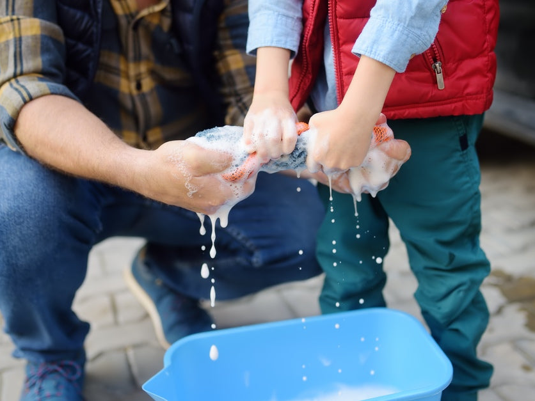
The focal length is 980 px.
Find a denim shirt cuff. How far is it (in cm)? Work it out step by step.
Position in the image: (388, 43)
Edges: (358, 38), (425, 49)
Apparent span = √((425 - 358)² + (49 - 38)²) = 68 px
Physical span ≈ 8.3 cm
Depth = focal length × physical span / apparent span = 980 × 8.3 / 68 = 119.6 cm
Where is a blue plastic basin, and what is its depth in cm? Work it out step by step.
Position in the image: (308, 361)
Edges: (142, 386), (441, 354)
Apparent span = √((441 - 142)² + (386 - 354)²) = 301 px
Physical span ≈ 43.4 cm
Depth = focal length × physical span / apparent span = 980 × 43.4 / 301 = 141.3 cm
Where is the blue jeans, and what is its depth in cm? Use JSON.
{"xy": [80, 215], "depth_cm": 142.8}
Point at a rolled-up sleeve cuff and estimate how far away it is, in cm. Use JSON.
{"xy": [18, 100], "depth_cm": 131.9}
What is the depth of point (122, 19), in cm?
146.1
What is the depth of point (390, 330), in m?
1.410
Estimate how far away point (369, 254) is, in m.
1.460
